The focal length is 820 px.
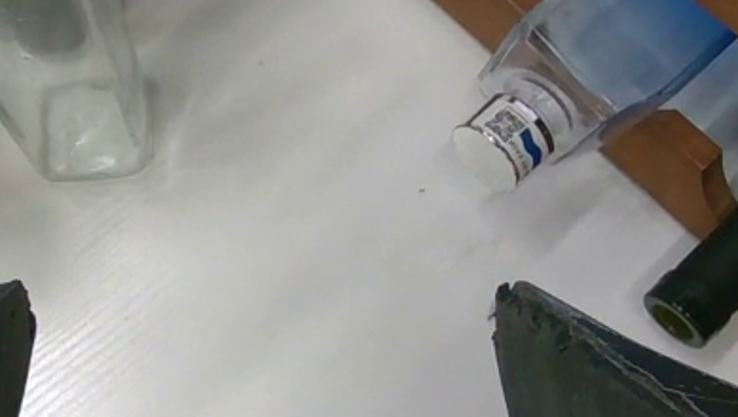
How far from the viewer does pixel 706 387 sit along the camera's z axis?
10.0 cm

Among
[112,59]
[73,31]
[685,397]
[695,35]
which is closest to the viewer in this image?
[685,397]

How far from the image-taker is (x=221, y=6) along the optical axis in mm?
411

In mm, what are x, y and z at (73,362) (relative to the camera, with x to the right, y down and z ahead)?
(-128, 67, 342)

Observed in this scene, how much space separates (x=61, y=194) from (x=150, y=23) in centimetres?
9.9

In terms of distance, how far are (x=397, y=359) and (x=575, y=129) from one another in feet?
0.40

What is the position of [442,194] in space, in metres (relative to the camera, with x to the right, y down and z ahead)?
(0.033, -0.007, 0.387)

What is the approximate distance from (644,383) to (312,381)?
0.865 feet

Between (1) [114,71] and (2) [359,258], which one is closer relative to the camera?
(1) [114,71]

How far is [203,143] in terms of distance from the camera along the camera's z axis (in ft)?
1.26

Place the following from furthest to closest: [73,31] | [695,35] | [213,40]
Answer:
[213,40], [695,35], [73,31]

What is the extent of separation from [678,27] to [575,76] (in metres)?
0.04

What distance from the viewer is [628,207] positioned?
394 millimetres

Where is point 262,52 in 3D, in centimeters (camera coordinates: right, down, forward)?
(-5.4, -7.8, 40.4)

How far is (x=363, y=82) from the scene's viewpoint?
40.4 centimetres

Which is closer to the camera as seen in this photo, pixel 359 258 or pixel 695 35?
pixel 695 35

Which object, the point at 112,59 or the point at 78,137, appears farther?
the point at 78,137

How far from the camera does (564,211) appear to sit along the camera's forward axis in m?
0.39

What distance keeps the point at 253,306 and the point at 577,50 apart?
0.17m

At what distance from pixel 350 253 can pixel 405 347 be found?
4.9 cm

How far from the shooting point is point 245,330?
1.167 ft

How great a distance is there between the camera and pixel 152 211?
370 millimetres

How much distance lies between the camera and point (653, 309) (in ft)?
1.18
